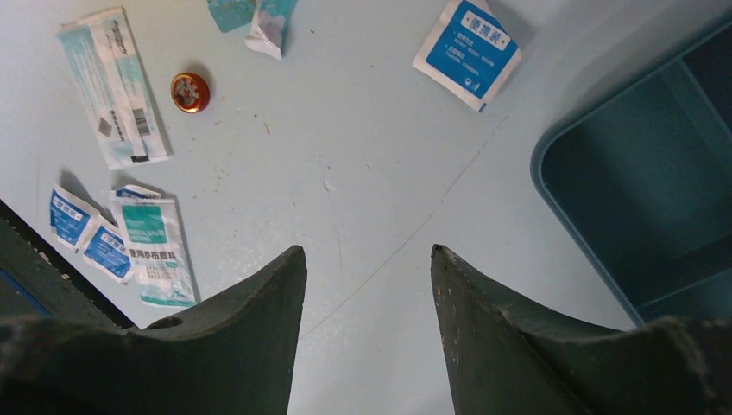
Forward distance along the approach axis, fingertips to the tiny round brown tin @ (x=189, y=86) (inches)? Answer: 5.3 inches forward.
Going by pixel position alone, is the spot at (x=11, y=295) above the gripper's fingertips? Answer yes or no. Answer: No.
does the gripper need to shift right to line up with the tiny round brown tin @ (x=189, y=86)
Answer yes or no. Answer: no
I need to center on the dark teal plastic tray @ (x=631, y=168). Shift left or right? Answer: It's right for the dark teal plastic tray @ (x=631, y=168).
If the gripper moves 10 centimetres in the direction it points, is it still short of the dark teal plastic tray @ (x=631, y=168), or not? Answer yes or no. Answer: no
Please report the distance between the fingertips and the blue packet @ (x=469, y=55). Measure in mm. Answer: About 121 millimetres from the blue packet @ (x=469, y=55).
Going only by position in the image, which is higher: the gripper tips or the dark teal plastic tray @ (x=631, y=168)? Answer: The dark teal plastic tray @ (x=631, y=168) is higher in the image.
